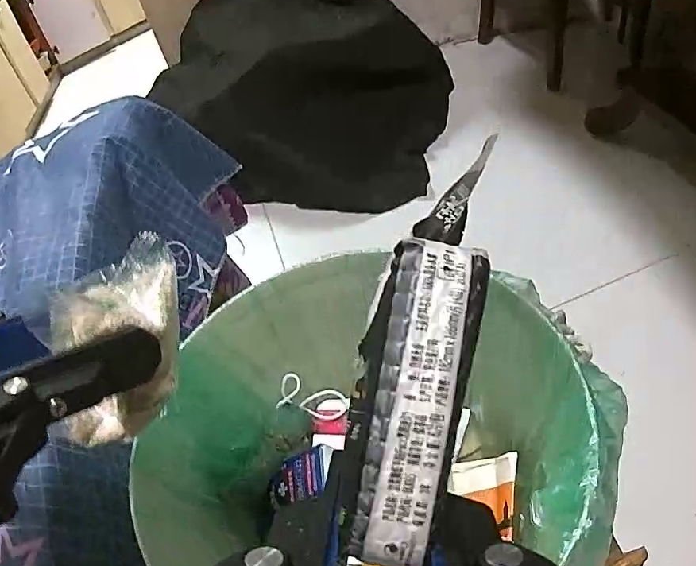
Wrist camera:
- How far does the point at [626, 248] lie from the point of view of this shot? Answer in mm.
= 845
- How far does the point at [263, 482] lie from the point of view of this shot? Answer in mm.
= 317
- How far does the point at [121, 495] lie from the point of view of this shot? Answer in mm.
= 262
- How far does the point at [33, 64] lie from the point of view of this shot? Answer in mm.
= 2153
